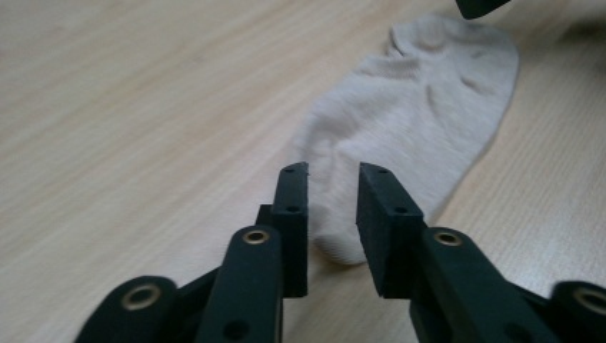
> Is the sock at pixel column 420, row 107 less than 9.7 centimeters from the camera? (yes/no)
No
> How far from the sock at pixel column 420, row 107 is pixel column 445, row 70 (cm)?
The real-world distance between pixel column 445, row 70 and the sock at pixel column 420, row 107 is approximately 3.5 centimeters.
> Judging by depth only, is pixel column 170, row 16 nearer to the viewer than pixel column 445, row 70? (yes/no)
No
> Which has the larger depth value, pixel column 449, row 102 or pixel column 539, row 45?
Given pixel column 449, row 102 and pixel column 539, row 45, the farther one from the lens is pixel column 539, row 45.
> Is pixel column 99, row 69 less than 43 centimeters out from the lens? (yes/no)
Yes
